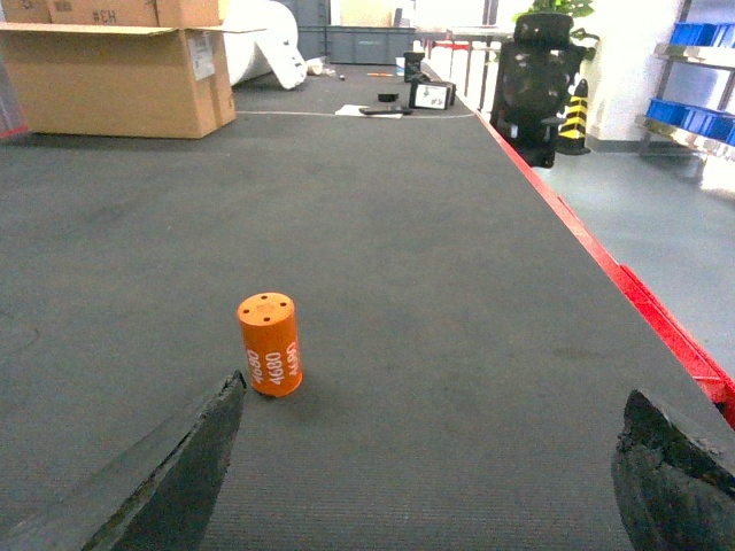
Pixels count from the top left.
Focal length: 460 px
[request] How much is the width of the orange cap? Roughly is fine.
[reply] ~42 millimeters
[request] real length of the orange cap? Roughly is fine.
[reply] ~89 millimeters
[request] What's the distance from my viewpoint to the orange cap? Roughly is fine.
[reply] ~362 millimeters
